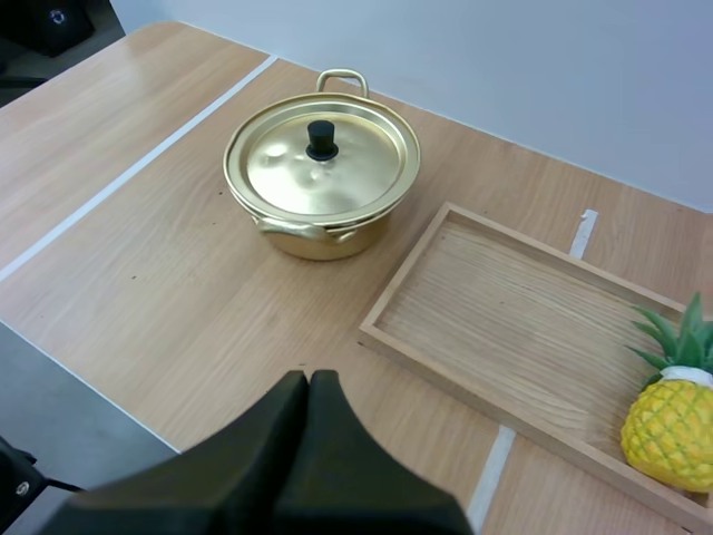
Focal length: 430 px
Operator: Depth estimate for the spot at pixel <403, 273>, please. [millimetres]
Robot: ~367 millimetres
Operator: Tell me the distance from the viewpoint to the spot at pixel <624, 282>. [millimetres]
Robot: ~364 millimetres
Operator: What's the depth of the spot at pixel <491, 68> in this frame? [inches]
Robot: ~17.8 inches
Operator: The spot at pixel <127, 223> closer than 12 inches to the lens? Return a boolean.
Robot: false
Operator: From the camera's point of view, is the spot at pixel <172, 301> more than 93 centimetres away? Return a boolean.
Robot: false
